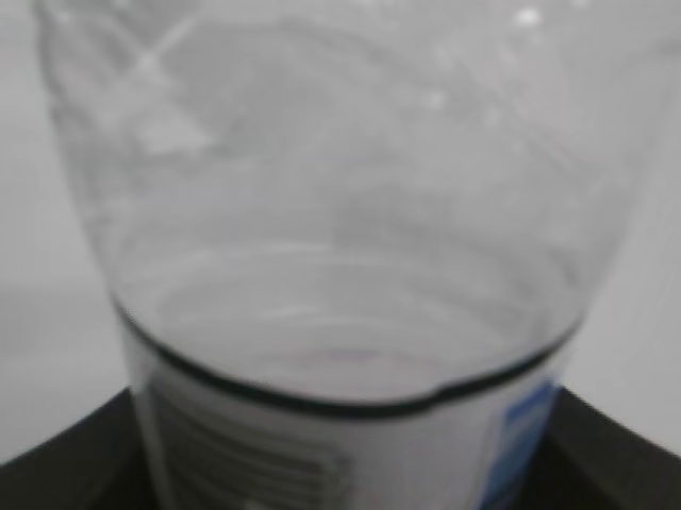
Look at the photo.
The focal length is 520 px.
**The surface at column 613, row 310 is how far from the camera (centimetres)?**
About 38.5 centimetres.

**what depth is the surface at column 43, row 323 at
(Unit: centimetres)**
About 30.7 centimetres.

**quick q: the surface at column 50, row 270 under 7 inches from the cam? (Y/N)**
N.

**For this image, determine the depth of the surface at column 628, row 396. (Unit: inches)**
About 14.7 inches.

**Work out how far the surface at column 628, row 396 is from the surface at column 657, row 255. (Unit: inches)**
About 4.0 inches.

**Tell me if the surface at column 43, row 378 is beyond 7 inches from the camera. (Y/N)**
Y.

